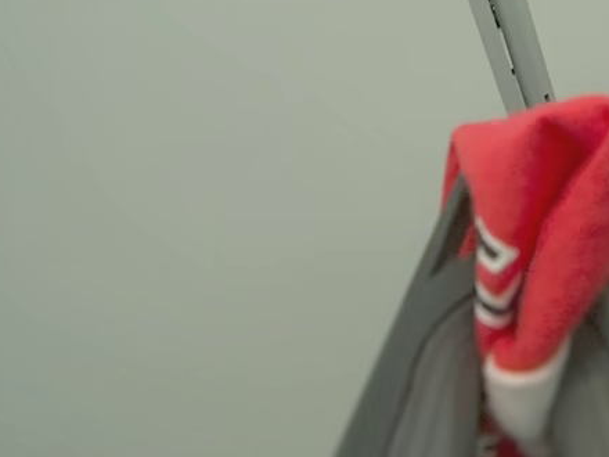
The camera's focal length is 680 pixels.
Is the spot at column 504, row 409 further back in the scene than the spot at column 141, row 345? No
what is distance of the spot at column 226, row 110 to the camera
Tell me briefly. It's about 66.2 cm away.
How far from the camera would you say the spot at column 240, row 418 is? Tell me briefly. It's roughly 72.5 cm from the lens.
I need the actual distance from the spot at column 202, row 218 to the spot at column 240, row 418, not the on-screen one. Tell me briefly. They're about 20.9 cm apart.
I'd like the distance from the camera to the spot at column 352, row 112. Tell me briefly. It's about 71.7 cm away.
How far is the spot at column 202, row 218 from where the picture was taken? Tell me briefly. It's roughly 67.6 cm from the lens.
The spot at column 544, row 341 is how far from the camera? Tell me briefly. 7.6 cm from the camera.
